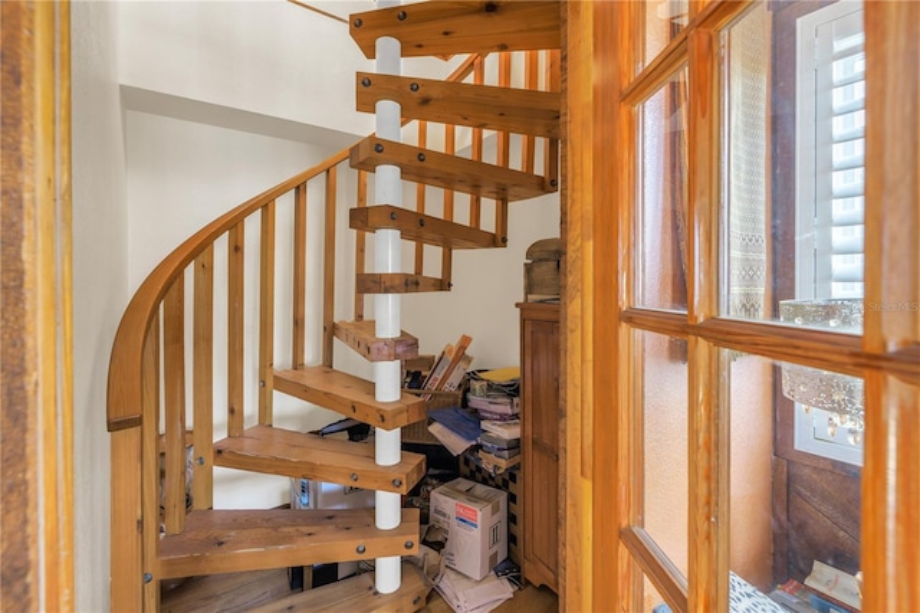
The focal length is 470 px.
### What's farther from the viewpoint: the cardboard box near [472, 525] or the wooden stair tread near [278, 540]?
cardboard box

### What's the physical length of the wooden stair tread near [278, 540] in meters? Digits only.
0.79

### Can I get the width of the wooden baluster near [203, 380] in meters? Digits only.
0.05

